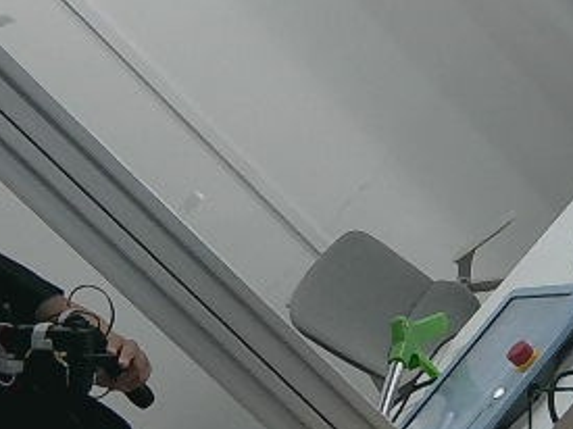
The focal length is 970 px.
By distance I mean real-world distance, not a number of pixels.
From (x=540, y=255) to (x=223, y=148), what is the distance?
136.7 centimetres

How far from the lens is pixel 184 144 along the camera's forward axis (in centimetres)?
261.7

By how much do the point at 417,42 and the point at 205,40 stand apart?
59.6cm

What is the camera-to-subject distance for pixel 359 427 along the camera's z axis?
0.653 m

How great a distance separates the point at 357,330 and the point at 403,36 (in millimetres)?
1047

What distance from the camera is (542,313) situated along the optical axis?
112.8 centimetres

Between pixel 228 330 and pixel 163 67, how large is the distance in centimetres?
205.0

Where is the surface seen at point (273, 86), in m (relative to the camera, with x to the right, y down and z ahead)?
(-0.031, -0.343, 2.681)

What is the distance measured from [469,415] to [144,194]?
0.573 m

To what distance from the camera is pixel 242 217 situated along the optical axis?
2.627 meters

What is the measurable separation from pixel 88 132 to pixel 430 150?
85.92 inches

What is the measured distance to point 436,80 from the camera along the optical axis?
9.111ft

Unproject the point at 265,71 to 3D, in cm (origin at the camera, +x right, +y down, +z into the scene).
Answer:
(-5.3, -38.2, 268.1)

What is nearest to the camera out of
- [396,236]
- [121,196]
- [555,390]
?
[121,196]

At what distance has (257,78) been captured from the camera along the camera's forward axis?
2675mm

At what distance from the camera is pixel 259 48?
105.66 inches

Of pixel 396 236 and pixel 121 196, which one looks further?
pixel 396 236

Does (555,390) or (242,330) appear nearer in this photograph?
(242,330)

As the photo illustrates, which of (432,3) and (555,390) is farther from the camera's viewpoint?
(432,3)

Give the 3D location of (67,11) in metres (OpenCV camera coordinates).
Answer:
(-0.553, -0.512, 2.594)

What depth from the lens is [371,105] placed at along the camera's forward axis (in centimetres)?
273.3

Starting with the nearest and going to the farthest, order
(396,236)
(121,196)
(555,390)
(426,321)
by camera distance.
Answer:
(121,196) → (555,390) → (426,321) → (396,236)

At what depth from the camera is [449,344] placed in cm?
130.2
